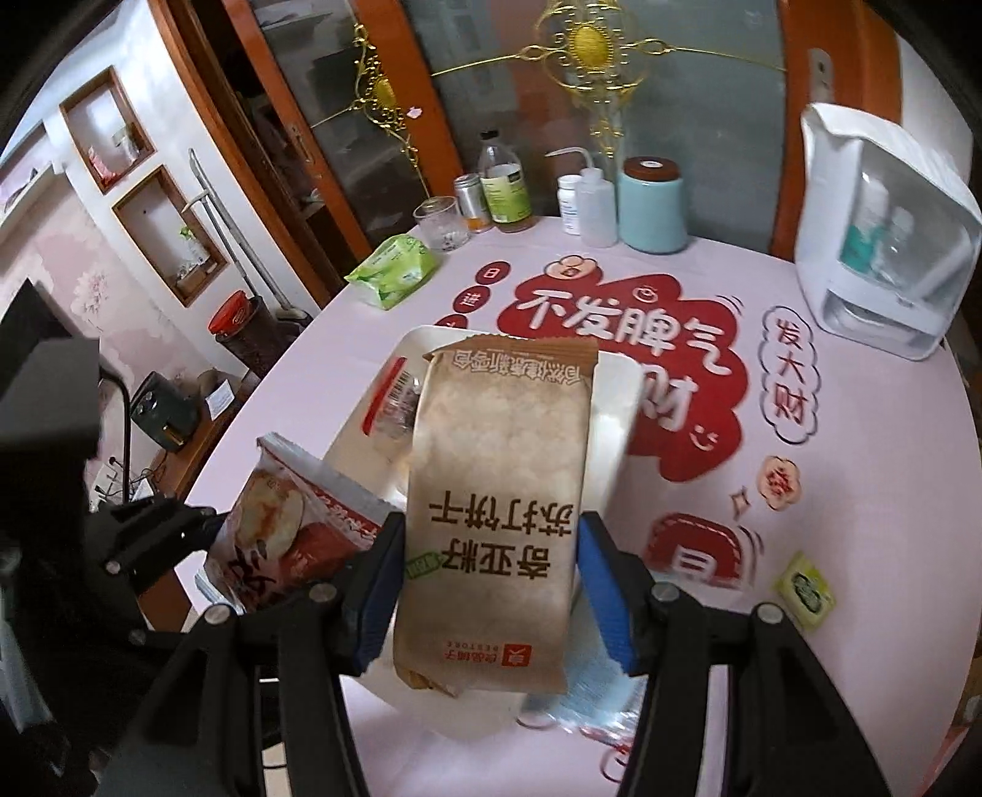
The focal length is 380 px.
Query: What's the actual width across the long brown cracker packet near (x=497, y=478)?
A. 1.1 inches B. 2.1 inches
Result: B
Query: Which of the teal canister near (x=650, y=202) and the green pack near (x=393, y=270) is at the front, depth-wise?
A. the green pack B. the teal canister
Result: B
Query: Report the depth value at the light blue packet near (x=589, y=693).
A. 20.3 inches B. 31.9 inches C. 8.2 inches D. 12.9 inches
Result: C
